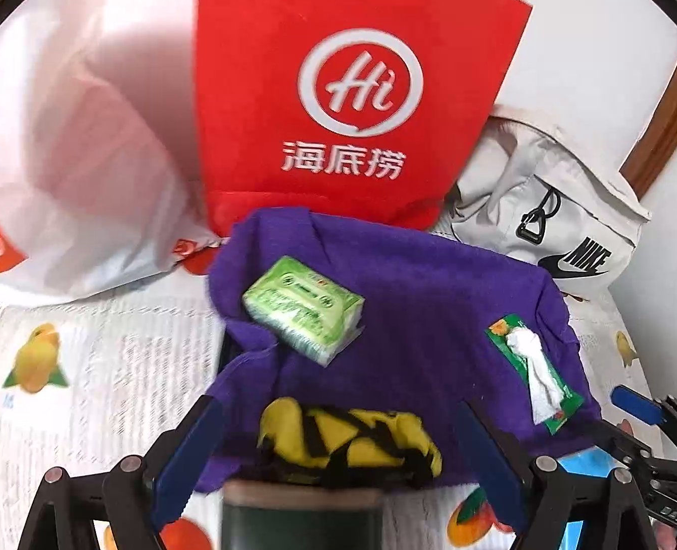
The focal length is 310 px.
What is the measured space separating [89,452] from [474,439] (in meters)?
0.240

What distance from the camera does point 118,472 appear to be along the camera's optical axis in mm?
54

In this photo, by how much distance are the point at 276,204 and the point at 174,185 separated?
0.299ft

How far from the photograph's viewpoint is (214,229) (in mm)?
276

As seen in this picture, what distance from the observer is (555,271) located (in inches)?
12.06

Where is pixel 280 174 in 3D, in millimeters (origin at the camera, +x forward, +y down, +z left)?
(239, -82, 47)

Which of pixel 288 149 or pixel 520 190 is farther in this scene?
pixel 520 190

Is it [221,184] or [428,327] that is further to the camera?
[428,327]

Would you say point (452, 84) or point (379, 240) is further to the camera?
point (379, 240)

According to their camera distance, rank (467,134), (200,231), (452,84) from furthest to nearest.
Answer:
(200,231), (467,134), (452,84)

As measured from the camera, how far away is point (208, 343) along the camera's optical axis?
21.5 centimetres

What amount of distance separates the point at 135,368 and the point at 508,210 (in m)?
0.370

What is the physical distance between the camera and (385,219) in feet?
0.961

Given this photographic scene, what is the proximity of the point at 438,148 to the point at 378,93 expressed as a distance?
7.4 centimetres

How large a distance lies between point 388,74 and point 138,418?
0.965ft

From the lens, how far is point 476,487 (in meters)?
0.181

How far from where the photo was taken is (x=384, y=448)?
0.434 ft

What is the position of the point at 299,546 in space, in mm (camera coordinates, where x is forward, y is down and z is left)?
(97, 119, 18)

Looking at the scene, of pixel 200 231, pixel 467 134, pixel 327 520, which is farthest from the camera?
pixel 200 231

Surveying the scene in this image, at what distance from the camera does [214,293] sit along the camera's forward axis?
19.4 centimetres

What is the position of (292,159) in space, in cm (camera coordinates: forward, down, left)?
(22.9, -9.1, 3.5)

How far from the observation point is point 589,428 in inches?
7.69

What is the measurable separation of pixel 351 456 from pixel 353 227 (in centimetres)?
19.3
